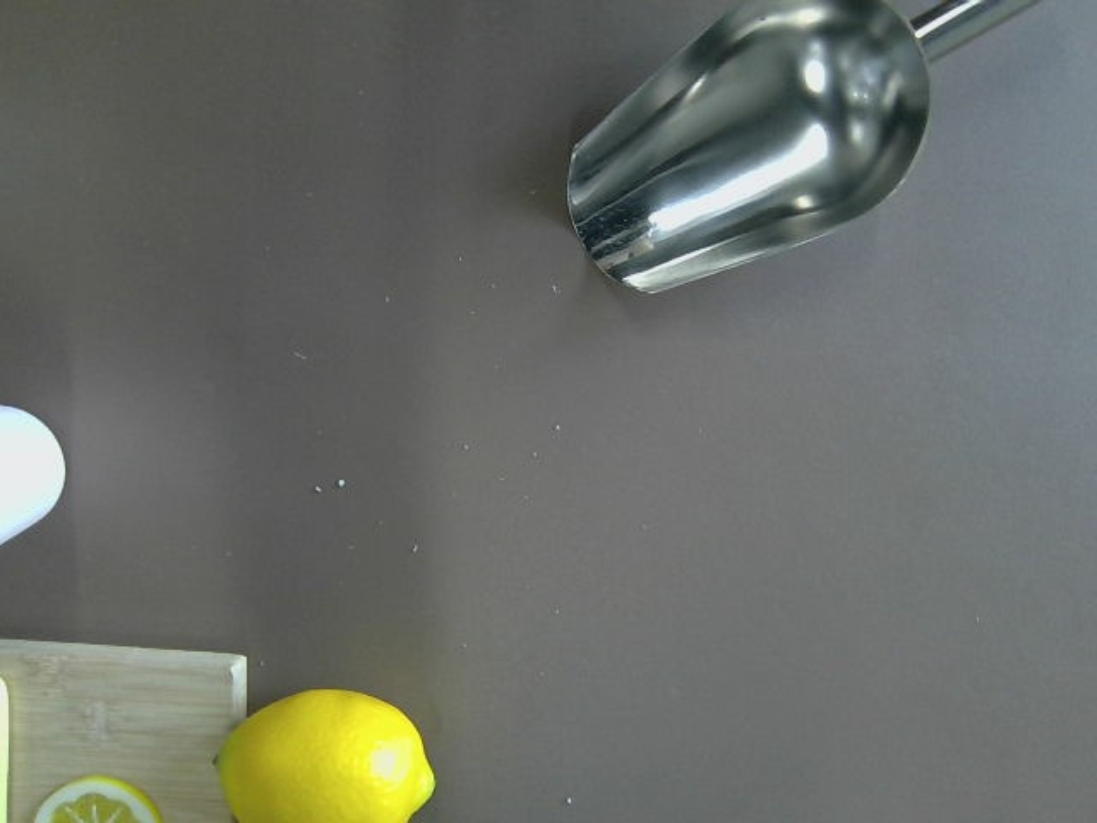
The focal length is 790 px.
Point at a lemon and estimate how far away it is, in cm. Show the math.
Pixel: (328, 758)
Opposite edges: (220, 756), (425, 756)
Size in the image = 425 - 220 = 205 px
Real size ≈ 8.7 cm
Depth = focal length * real size / size in the image = 790 * 8.7 / 205 = 33.5 cm
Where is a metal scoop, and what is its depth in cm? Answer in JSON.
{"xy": [755, 139], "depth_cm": 32.4}
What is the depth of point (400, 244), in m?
0.355
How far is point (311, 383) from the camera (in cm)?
36.1
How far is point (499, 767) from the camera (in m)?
0.380
